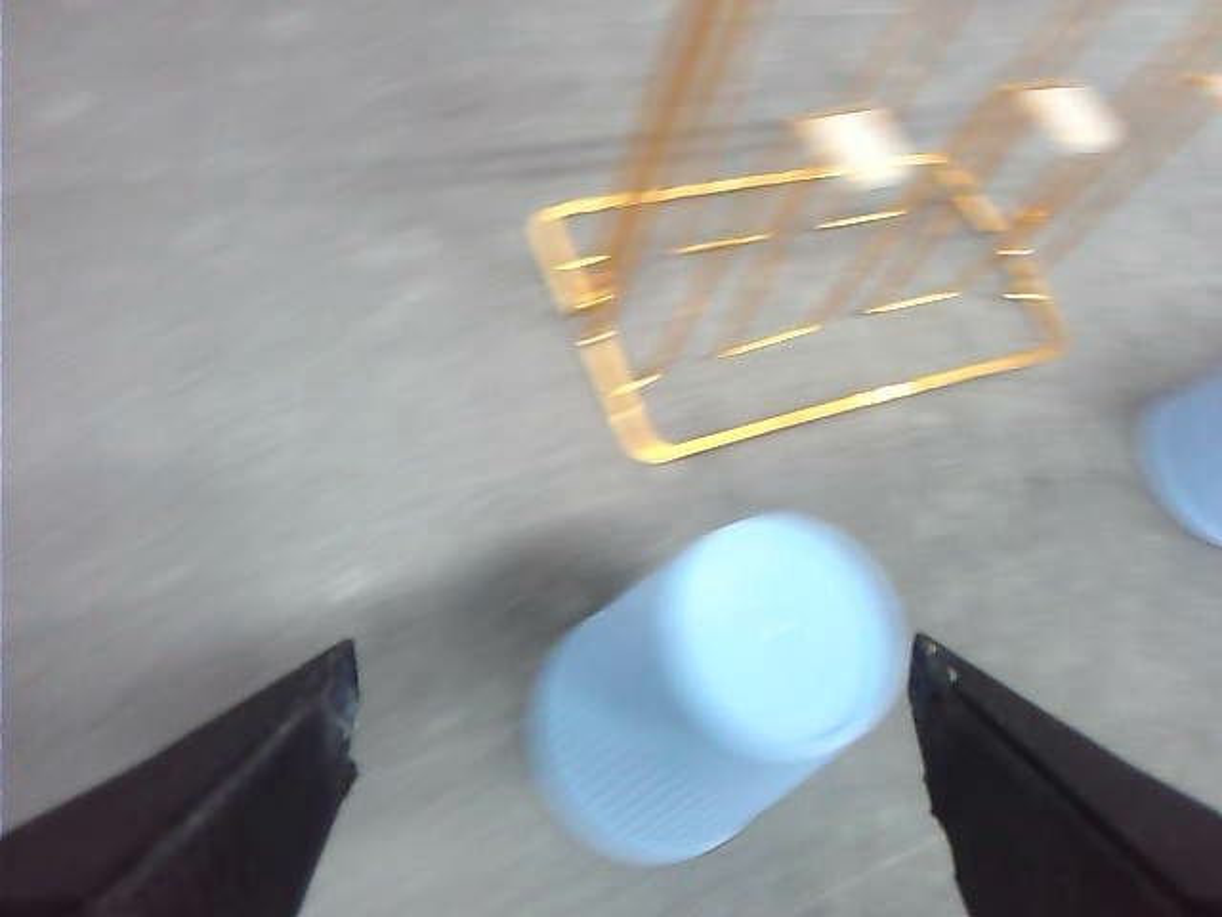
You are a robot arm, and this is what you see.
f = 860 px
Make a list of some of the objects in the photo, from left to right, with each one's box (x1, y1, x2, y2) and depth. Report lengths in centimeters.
1. gold wire rack: [527, 0, 1222, 464]; 48.8 cm
2. blue plastic cup: [529, 514, 909, 865]; 19.2 cm

